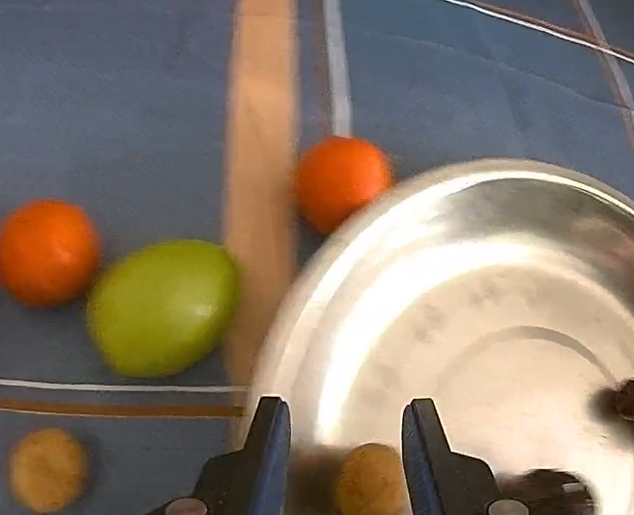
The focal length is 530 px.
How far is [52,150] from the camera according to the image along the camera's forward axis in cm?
18.5

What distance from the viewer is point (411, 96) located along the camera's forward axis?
22.9cm

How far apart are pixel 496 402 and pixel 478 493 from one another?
112 millimetres

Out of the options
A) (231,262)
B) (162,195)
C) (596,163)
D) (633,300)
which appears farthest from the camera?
(596,163)

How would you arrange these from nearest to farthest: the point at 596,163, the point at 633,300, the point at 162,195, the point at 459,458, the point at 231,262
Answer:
1. the point at 459,458
2. the point at 231,262
3. the point at 162,195
4. the point at 633,300
5. the point at 596,163

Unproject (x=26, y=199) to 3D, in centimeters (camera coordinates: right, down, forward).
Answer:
(-11.0, -2.2, 17.6)

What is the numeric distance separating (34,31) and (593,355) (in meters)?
0.295

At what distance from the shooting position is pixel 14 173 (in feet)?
0.587

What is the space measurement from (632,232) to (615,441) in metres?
0.094

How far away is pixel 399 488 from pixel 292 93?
0.159m

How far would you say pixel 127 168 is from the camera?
189 mm

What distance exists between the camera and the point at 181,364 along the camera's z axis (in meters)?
0.153

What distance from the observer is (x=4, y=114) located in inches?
7.32

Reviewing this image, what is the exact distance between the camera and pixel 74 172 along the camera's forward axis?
18.4 cm

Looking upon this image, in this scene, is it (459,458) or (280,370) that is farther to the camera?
(280,370)

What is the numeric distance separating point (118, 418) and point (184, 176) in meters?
0.091

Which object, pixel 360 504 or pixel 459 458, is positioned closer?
pixel 459 458

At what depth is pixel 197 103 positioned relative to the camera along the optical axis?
204mm

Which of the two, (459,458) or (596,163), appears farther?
(596,163)

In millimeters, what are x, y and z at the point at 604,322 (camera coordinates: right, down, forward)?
(131, 29, 213)

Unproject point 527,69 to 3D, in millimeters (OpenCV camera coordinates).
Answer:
(117, -107, 266)

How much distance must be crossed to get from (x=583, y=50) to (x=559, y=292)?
7.36 inches

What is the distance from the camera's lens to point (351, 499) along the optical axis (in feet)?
0.475
